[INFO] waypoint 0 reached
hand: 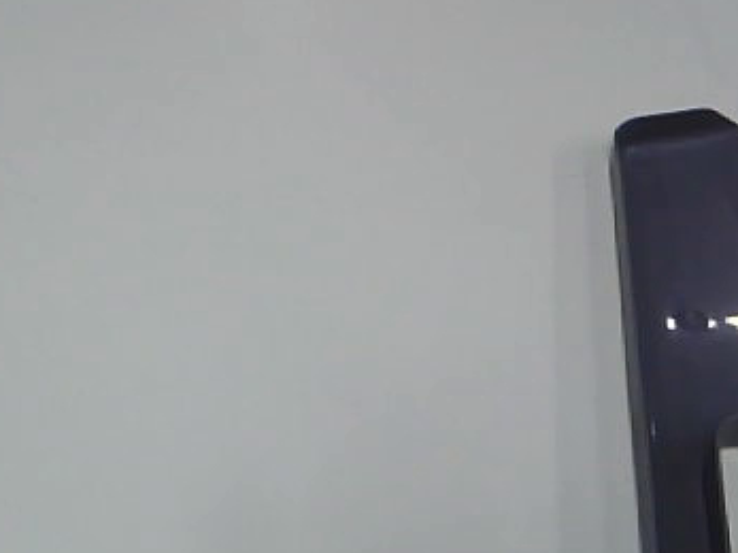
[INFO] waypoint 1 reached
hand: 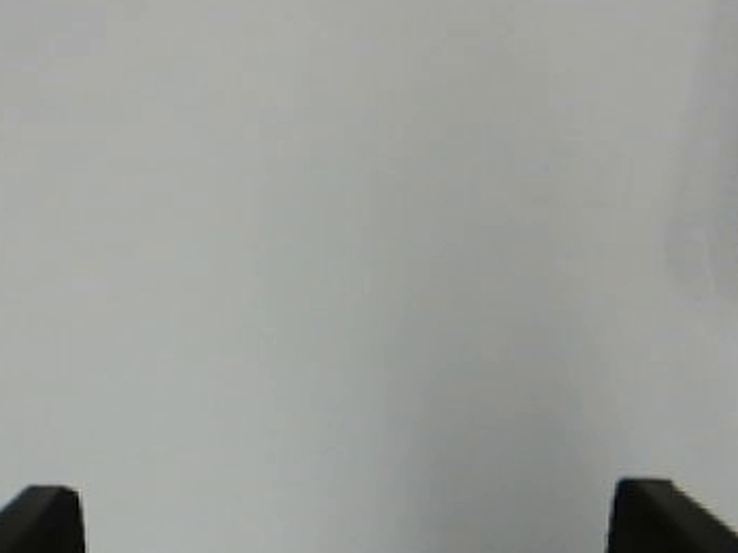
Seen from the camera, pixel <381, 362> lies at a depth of 0.376 m.
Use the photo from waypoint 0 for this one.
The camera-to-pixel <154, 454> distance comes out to 0.422 m.
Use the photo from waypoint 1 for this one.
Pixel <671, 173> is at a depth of 0.395 m.
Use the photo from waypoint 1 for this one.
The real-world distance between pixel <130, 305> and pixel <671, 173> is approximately 0.206 m.
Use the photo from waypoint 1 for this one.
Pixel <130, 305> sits 0.386 m from the camera.
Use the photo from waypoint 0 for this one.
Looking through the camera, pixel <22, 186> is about 0.521 m away.
